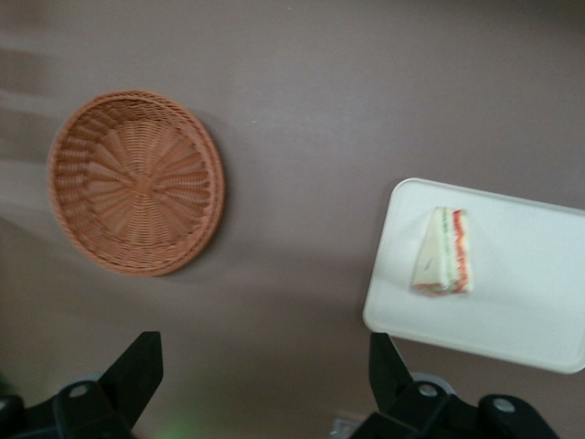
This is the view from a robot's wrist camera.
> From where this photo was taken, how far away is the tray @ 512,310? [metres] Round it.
0.58 metres.
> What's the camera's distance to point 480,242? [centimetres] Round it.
57 centimetres.
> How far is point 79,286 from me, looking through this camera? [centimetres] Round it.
65 centimetres.
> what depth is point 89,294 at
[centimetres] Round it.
65 centimetres.
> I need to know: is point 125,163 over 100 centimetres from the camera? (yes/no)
No.
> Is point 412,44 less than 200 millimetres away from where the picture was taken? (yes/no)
No.
